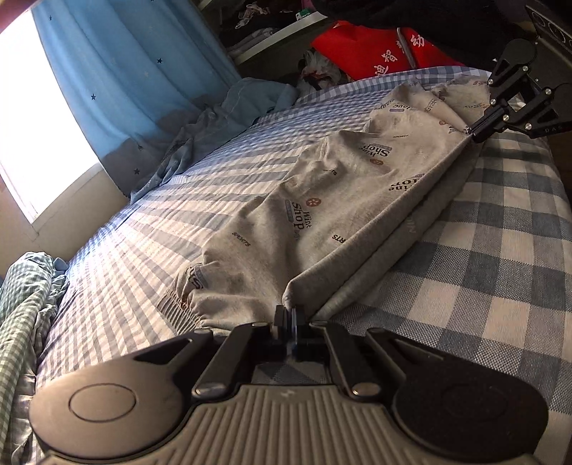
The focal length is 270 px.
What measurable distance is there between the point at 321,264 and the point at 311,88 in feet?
3.733

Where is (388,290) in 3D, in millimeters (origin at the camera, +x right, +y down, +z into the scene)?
(67, 28, 168)

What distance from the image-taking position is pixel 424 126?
0.295 metres

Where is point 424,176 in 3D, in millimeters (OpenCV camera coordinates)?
(109, -58, 189)

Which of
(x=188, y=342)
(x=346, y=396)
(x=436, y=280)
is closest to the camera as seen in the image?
(x=346, y=396)

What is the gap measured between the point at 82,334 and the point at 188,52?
1526 millimetres

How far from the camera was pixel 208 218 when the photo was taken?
1.386 feet

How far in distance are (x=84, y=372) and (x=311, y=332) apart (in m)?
0.087

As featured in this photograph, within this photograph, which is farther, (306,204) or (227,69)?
(227,69)

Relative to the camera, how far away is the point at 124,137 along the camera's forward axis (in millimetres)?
1092

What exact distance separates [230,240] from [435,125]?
0.948 ft

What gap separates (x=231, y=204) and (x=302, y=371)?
32.9 cm

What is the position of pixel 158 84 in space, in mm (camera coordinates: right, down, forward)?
(-712, -893, 1115)

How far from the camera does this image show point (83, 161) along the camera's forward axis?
978mm

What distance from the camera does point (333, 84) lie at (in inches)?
40.84

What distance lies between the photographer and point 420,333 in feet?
0.438

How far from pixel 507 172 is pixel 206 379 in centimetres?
29.4

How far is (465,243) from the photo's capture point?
16.4 cm

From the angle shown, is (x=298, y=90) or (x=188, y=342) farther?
(x=298, y=90)

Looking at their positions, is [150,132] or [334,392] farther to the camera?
[150,132]

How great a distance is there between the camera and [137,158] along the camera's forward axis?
1.167 metres

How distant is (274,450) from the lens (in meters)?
0.040

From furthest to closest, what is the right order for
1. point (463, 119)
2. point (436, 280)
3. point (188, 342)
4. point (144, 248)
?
point (144, 248)
point (463, 119)
point (436, 280)
point (188, 342)
